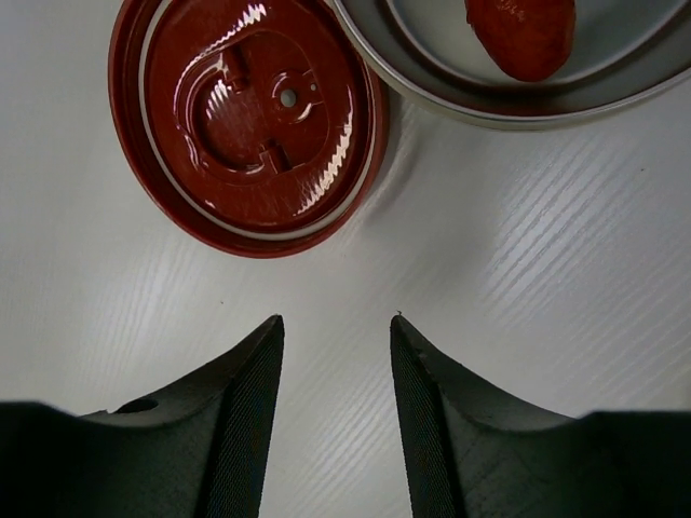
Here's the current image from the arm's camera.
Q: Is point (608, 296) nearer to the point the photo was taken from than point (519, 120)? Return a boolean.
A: False
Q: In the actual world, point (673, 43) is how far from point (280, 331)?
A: It's about 136mm.
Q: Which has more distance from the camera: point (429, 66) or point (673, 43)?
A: Farther: point (429, 66)
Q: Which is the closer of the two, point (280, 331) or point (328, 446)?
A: Point (280, 331) is closer.
